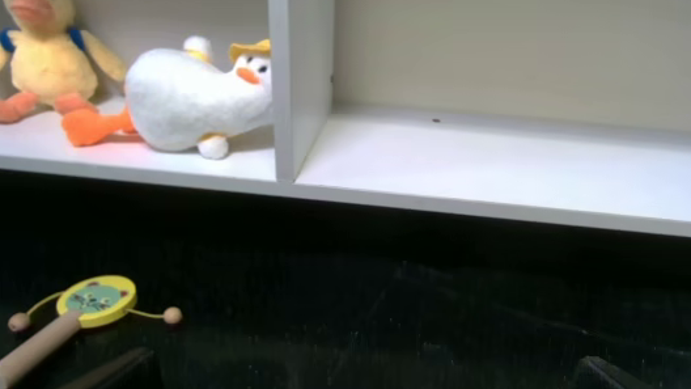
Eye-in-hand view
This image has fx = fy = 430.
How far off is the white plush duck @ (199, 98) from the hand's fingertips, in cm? 28.4
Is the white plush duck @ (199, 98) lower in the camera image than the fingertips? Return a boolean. false
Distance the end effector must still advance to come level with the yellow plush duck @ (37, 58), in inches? 12.8
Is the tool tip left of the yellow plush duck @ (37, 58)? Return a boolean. false
